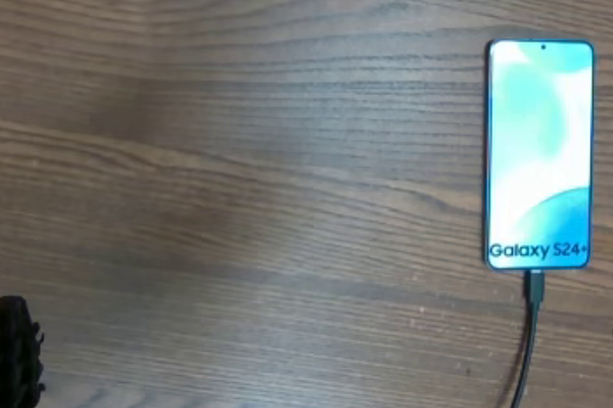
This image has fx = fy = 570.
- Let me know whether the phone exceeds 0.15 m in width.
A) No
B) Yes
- A)
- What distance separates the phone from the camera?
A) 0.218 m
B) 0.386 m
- B)
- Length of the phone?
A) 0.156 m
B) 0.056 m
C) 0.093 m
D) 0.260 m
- A)
